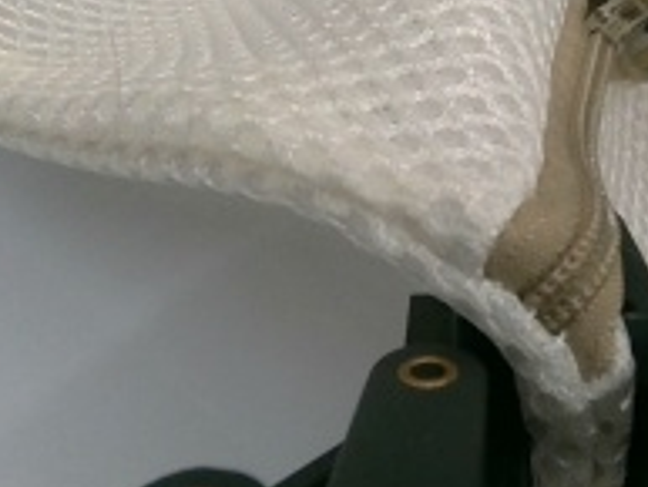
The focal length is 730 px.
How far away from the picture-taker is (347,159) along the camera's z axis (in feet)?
0.236

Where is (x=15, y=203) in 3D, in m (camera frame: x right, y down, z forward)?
(-0.052, -0.007, 0.137)

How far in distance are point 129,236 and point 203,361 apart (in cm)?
2.6

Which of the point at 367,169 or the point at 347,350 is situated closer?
the point at 367,169

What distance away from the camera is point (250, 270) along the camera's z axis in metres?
0.136

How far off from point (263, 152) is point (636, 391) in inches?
1.75

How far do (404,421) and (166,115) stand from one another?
0.041 metres

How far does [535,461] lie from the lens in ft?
0.254

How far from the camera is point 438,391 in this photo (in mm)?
65

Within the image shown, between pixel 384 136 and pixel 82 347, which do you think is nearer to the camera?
pixel 384 136

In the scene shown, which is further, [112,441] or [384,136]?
[112,441]

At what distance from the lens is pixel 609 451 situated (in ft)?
0.235

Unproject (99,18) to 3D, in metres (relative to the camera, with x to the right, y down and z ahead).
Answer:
(-0.032, -0.033, 0.114)

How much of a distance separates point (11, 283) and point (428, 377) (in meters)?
0.086

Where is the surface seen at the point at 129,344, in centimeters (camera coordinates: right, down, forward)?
(-3.1, 1.6, 12.8)

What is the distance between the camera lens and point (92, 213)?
13.7 cm

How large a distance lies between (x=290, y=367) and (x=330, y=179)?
0.209 feet

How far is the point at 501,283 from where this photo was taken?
6.9 cm

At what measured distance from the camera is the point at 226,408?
0.125m

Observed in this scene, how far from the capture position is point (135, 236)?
0.446 ft
